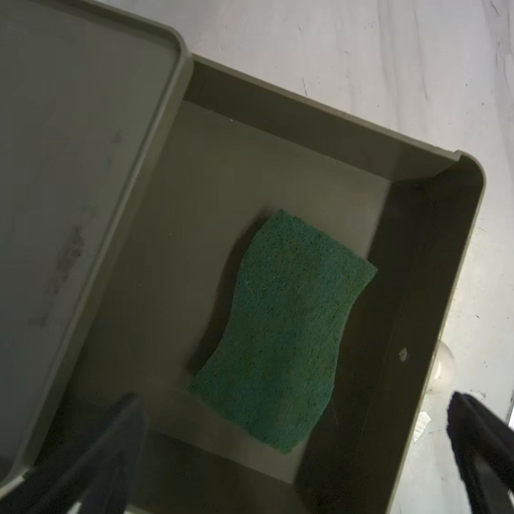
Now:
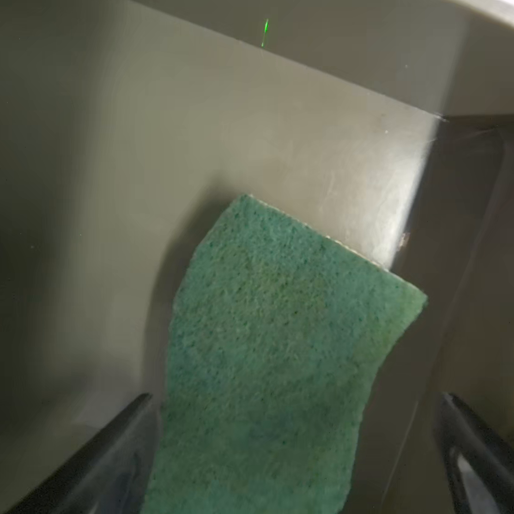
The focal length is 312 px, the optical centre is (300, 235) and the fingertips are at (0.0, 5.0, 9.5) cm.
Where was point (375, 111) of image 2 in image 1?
[357, 178]
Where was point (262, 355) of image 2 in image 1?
[285, 292]
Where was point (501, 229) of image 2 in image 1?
[426, 239]
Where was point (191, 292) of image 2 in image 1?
[251, 255]
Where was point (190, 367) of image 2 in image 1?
[246, 296]
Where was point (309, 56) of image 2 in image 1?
[322, 149]
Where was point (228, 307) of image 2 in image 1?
[269, 264]
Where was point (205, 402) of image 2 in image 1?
[252, 318]
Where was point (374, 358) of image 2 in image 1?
[347, 300]
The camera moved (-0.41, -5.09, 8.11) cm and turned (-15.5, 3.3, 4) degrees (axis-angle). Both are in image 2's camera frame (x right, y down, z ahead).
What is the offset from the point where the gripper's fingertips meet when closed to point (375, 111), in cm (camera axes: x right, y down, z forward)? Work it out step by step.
Same point in image 1: (357, 178)
Lens distortion: small
Without the rotation = (357, 178) rotated by (15.5, -3.3, -4) degrees = (335, 81)
Parallax in x = 335 - 375 = -40 px
Pixels from centre = 335 - 300 = 35 px
Depth = (focal length * move right - pixels from centre * move ahead) / parallax = (312 * (-0.41) - 35 * 8.11) / (-40) = (-127.92 - 283.85) / (-40) = -411.77 / (-40) = 10.3 cm
Right of the camera ~ 2.5 cm
Down from the camera ~ -3.8 cm
From the fingertips = (right, down, depth) - fingertips = (2.5, -3.8, 10.3) - (0.0, 5.0, 9.5) = (2.5, -8.8, 0.8) cm
Between the fingers? no
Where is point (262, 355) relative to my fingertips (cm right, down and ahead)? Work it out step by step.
Same point in image 1: (285, 292)
Lens distortion: small
Without the rotation = (285, 292) rotated by (15.5, -3.3, -4) degrees = (268, 209)
Parallax in y = 209 - 355 = -146 px
Pixels from centre = 209 - 235 = -26 px
Depth = (focal length * move down - pixels from centre * move ahead) / parallax = (312 * (-5.09) - (-26) * 8.11) / (-146) = (-1588.08 - (-210.86)) / (-146) = -1377.22 / (-146) = 9.4 cm
Right of the camera ~ -1.1 cm
Down from the camera ~ 3.4 cm
From the fingertips = (right, down, depth) - fingertips = (-1.1, 3.4, 9.4) - (0.0, 5.0, 9.5) = (-1.1, -1.6, -0.1) cm
Between the fingers? maybe
